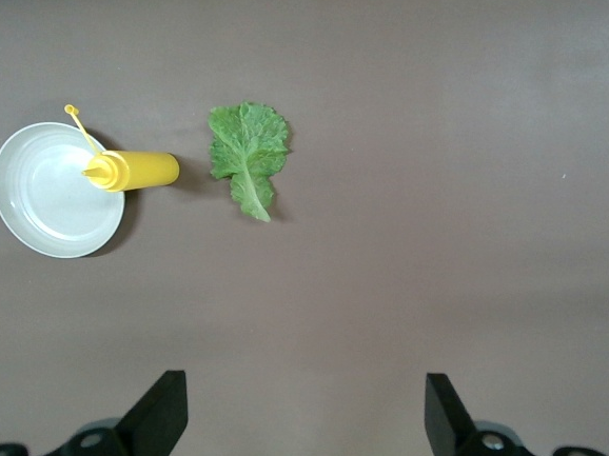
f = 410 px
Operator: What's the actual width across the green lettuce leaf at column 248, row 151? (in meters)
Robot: 0.104 meters or so.
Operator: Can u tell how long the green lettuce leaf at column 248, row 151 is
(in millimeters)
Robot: 156 millimeters or so.
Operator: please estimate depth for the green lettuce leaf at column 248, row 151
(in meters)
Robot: Close to 0.568 meters.
